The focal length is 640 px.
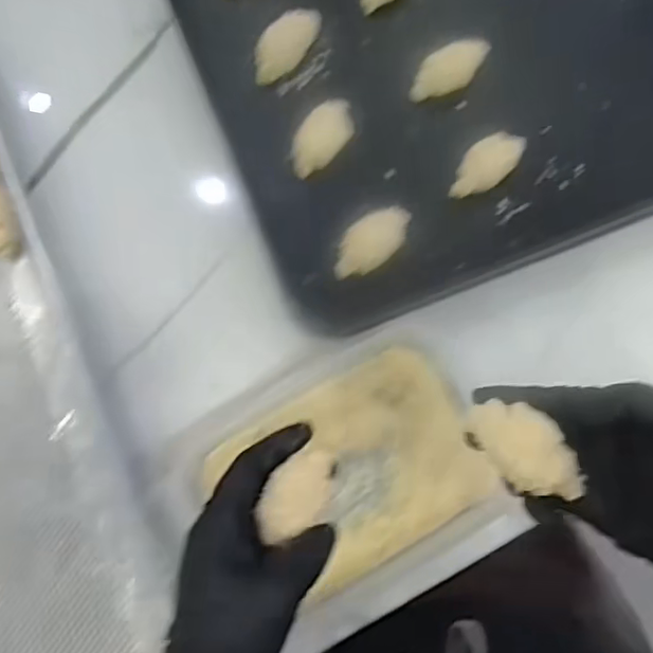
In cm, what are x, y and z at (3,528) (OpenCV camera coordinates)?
(-24.2, 15.1, 49.9)

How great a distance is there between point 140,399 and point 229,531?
7.15 inches

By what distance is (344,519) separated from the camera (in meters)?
0.486

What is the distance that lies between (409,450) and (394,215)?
18.3cm

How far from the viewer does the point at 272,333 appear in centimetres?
51.2

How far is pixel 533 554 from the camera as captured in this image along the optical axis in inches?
19.99

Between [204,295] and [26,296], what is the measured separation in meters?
0.142

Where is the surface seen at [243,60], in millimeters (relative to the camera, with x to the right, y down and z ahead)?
(-70, -225, 540)

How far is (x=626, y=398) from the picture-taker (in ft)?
1.037

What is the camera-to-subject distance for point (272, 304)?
516 mm

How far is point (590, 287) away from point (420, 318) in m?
0.150

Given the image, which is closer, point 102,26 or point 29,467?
point 29,467

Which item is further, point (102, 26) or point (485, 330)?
point (102, 26)

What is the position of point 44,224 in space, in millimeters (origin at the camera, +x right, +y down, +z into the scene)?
(-223, -81, 519)

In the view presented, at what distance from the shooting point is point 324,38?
0.548 m

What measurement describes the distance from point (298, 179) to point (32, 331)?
0.246 meters

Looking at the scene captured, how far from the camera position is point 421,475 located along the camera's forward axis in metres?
0.492

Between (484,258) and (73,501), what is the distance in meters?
0.367

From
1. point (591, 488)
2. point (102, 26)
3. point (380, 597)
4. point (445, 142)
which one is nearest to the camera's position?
point (591, 488)

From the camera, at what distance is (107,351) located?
0.514 m

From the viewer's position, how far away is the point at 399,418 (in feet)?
1.637

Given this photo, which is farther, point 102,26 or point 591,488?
point 102,26

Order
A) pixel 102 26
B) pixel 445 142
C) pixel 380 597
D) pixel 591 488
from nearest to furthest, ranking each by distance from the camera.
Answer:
pixel 591 488 < pixel 380 597 < pixel 445 142 < pixel 102 26
